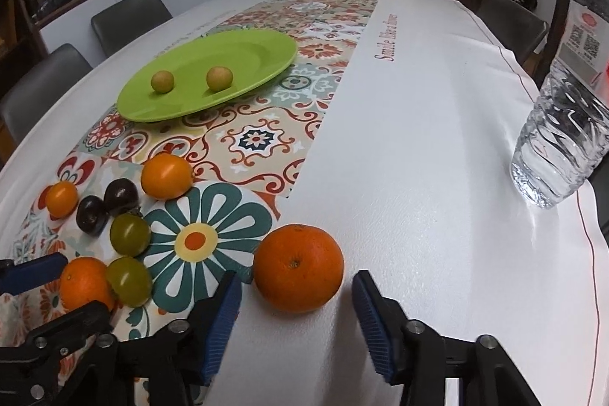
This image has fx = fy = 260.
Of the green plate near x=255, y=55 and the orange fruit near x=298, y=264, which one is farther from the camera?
The green plate
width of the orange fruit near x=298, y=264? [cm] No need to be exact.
4 cm
